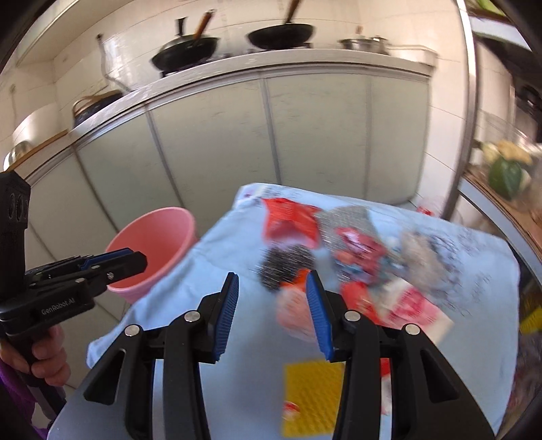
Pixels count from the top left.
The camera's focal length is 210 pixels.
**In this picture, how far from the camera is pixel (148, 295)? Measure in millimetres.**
247 mm

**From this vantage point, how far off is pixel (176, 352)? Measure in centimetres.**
6 cm

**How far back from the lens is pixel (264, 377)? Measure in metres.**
0.16 m

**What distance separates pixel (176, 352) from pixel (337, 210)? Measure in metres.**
0.29 m

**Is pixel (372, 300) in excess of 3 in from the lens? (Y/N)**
Y

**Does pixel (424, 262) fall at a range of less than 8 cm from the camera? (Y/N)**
N

